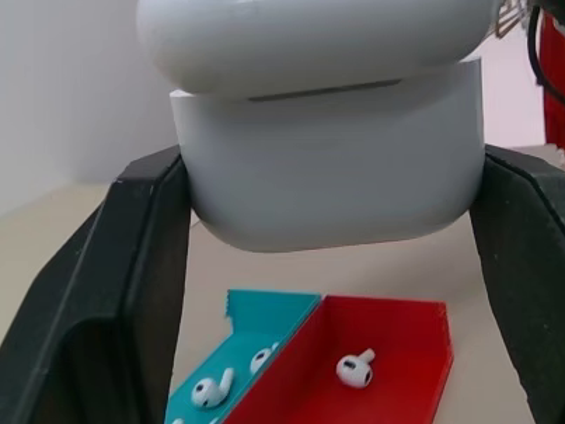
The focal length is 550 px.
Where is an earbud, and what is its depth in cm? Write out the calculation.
Location: (208, 395)
Endpoints: (191, 400), (232, 382)
Size in pixels = √((232 − 191)² + (400 − 382)²) = 45 px
Physical size ≈ 2.4 cm
Distance = focal length × physical size / size in pixels = 550 × 2.4 / 45 = 29.3 cm
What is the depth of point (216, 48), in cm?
7.3
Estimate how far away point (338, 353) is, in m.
0.321
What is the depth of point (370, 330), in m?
0.320
